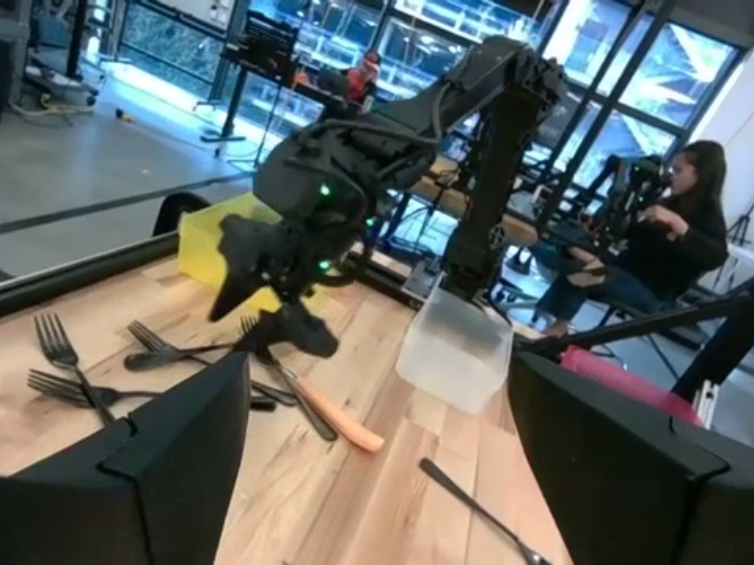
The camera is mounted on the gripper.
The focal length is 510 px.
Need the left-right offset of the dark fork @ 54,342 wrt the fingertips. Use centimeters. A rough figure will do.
Roughly 25 cm left.
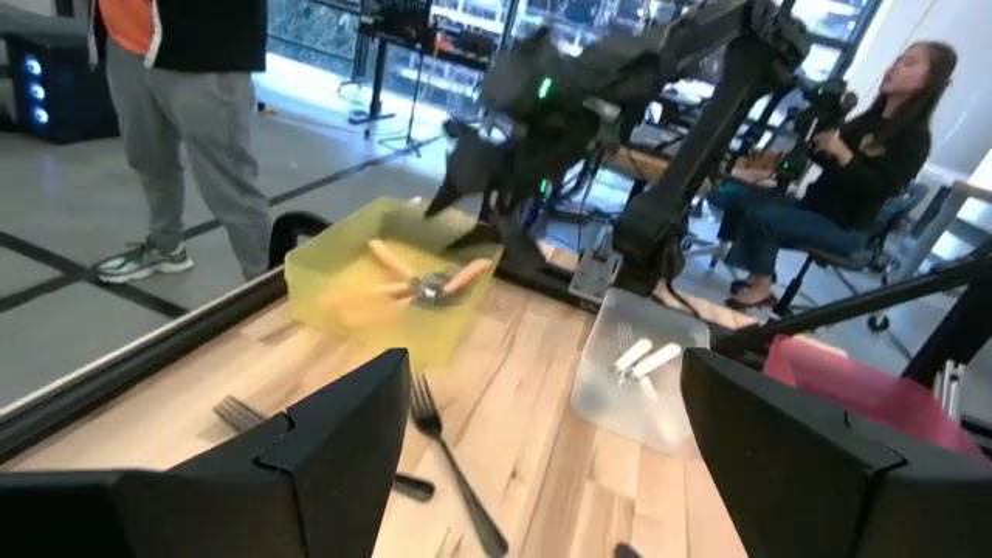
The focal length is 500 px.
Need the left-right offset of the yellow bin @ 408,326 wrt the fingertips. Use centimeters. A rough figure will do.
Roughly 10 cm left.
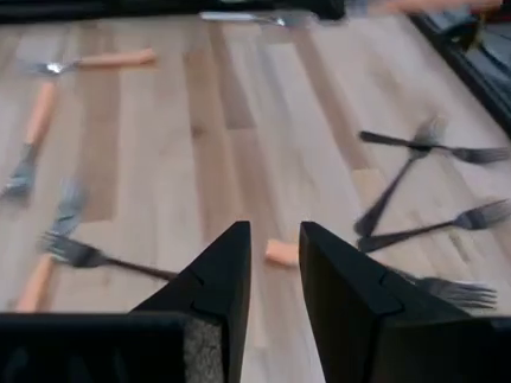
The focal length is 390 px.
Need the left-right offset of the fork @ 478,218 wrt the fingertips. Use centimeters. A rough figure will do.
Roughly 24 cm right.
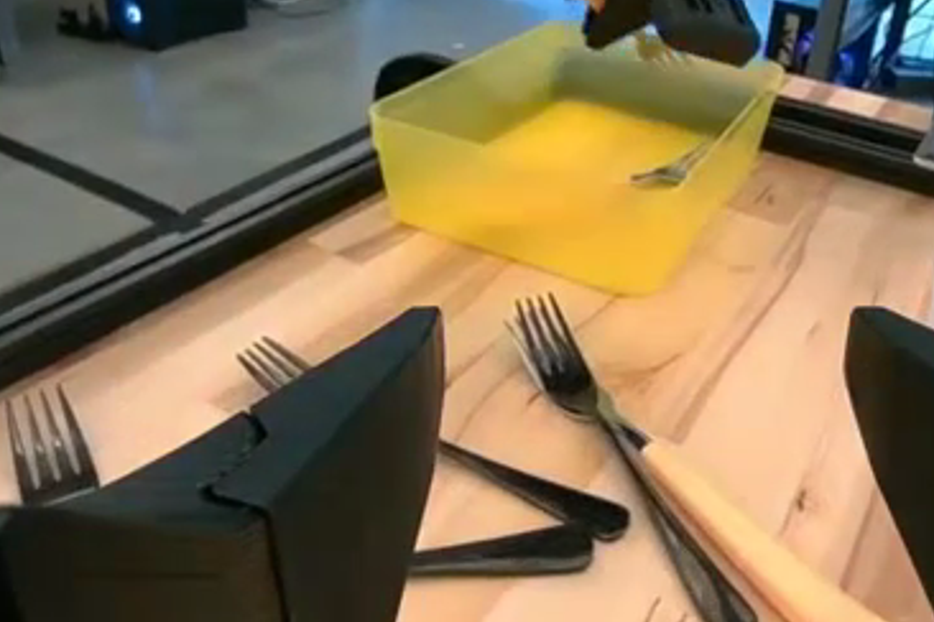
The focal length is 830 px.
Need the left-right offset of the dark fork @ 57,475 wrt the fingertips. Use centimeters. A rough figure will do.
Roughly 20 cm left.
